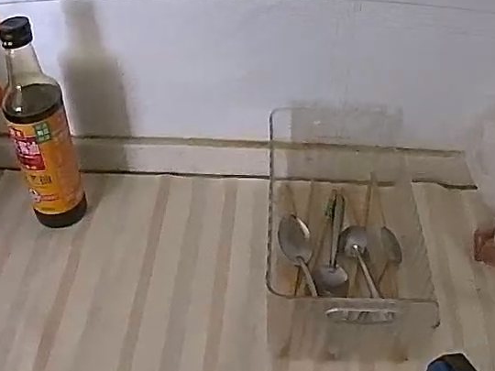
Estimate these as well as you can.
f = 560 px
(1) Using clock directions with 12 straight ahead, is the soy sauce bottle @ column 40, row 140 nearer 9 o'clock or 3 o'clock for someone behind the camera facing the same way?
Solution: 9 o'clock
(2) Should the camera swing left or right to carry the soy sauce bottle @ column 40, row 140 away from the centre of the view?
Solution: right
